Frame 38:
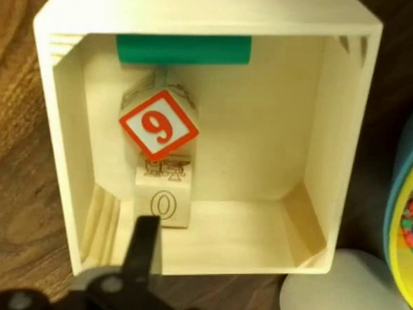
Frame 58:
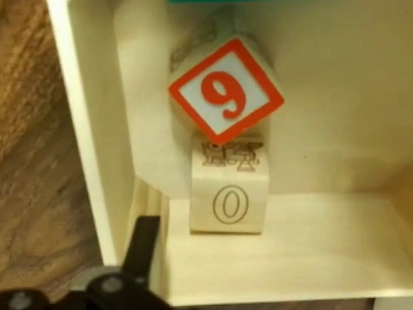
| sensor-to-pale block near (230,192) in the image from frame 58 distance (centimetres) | 19.9 |
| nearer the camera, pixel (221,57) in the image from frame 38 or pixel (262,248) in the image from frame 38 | pixel (221,57) in the image from frame 38 |
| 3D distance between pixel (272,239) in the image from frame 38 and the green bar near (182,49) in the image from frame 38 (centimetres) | 11.8 |
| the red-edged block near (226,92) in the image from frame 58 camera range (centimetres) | 17.4 |
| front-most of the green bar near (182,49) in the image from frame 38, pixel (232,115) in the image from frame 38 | green bar near (182,49) in the image from frame 38 |
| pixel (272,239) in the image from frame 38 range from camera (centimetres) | 28.6 |
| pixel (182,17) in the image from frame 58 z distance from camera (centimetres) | 19.1 |
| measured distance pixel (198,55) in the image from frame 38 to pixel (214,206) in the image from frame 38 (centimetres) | 10.8 |
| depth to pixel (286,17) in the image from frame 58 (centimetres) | 19.3 |
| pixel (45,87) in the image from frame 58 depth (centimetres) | 20.6 |
